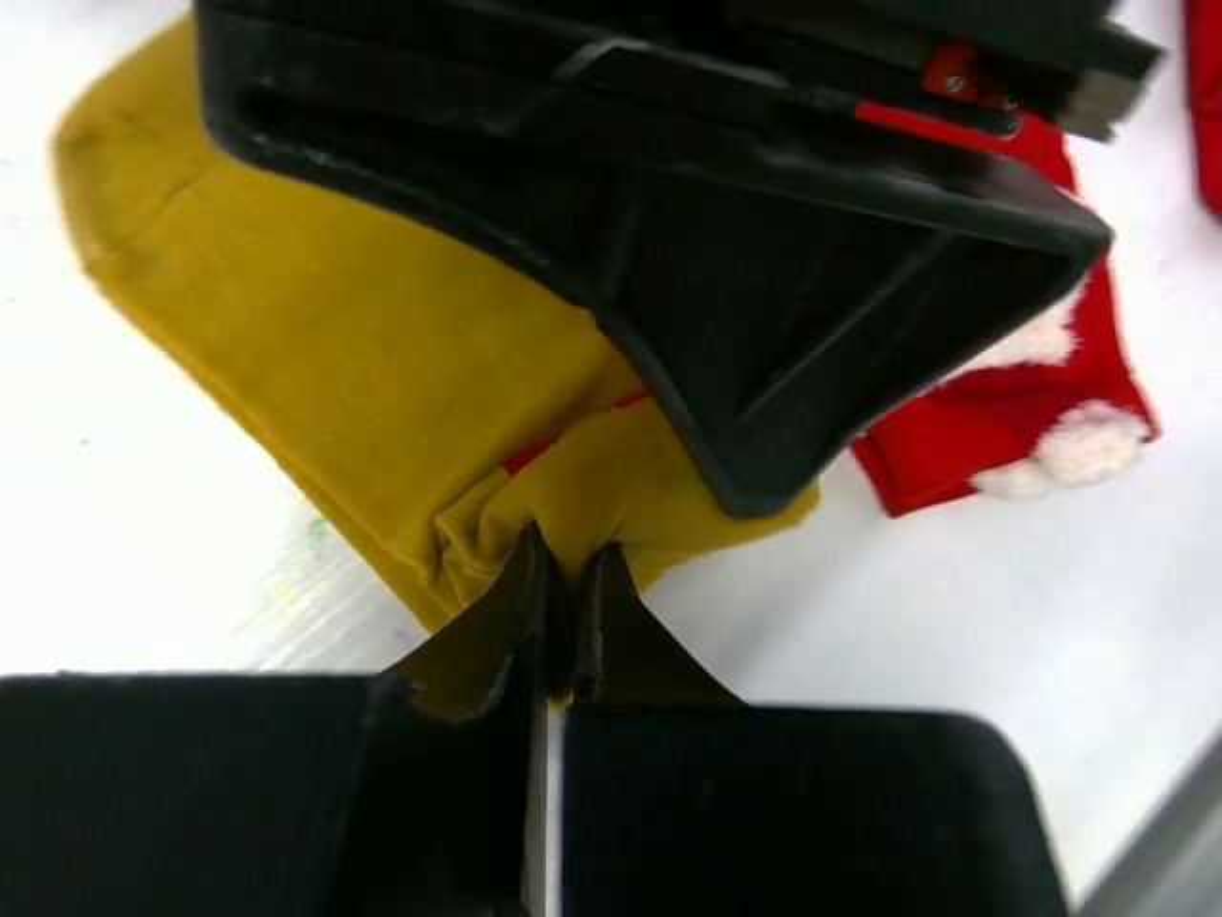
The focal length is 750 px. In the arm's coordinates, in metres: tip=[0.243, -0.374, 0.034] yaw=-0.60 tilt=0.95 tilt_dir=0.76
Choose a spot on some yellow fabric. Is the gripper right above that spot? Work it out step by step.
Yellow fabric: pixel (388, 358)
Spot straight below the gripper: (555, 544)
Error right in the image ≈ -0.038 m
Error up in the image ≈ 0.039 m
Image right, in the arm's axes = (cos(yaw), sin(yaw)) = (cos(-0.60), sin(-0.60)) = (0.825, -0.565)
Image up, in the arm's axes = (-sin(yaw), cos(yaw)) = (0.565, 0.825)
Move = error right × image right + error up × image up = -0.038 × (0.825, -0.565) + 0.039 × (0.565, 0.825) = (-0.009, 0.054) m
Target = tip + move = (0.243, -0.374) + (-0.009, 0.054) = (0.234, -0.320) m
Length of the move = √((-0.009)² + 0.054²) = 0.055 m
Lined up (within 0.02 m)? 0.055 ≥ 0.02, so no
